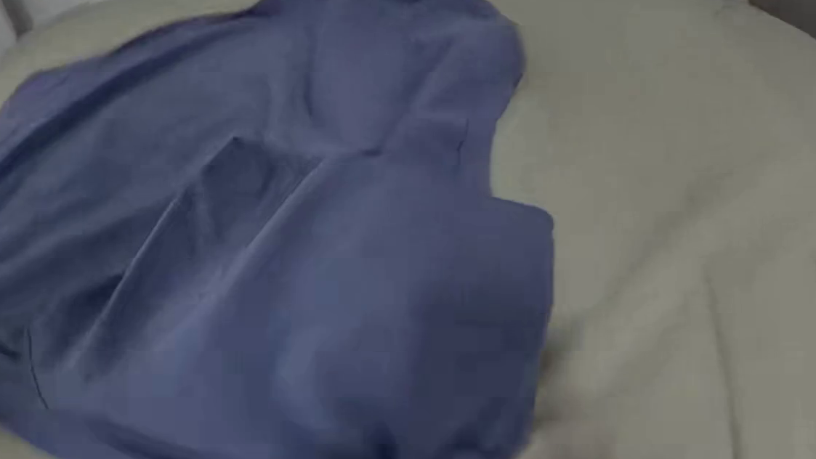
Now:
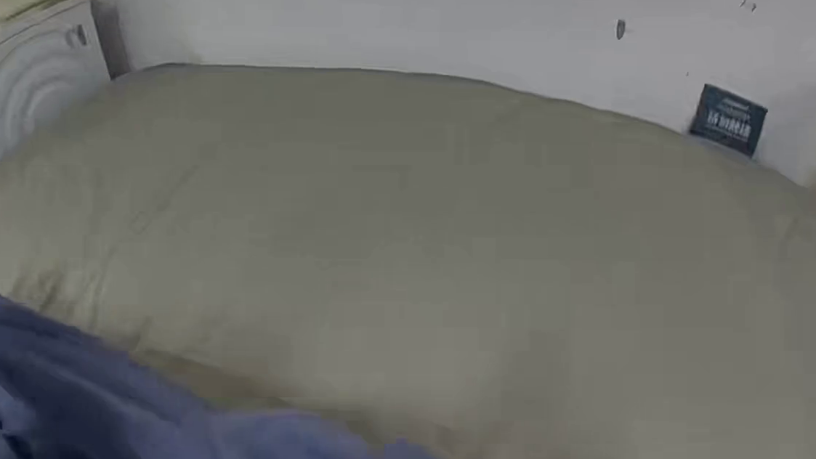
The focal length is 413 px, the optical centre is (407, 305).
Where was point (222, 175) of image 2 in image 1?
[133, 34]
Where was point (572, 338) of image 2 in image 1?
[516, 37]
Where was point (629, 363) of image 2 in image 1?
[585, 50]
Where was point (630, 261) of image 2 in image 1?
[560, 3]
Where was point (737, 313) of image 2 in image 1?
[685, 37]
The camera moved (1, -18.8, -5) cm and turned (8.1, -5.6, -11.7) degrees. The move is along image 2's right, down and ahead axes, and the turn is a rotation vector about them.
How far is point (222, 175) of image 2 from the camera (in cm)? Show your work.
Same point in image 1: (133, 34)
Lens distortion: too large to triangulate
Estimated depth ≈ 54.4 cm
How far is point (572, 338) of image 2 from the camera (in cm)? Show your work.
Same point in image 1: (516, 37)
Lens distortion: too large to triangulate
Estimated depth ≈ 36.0 cm
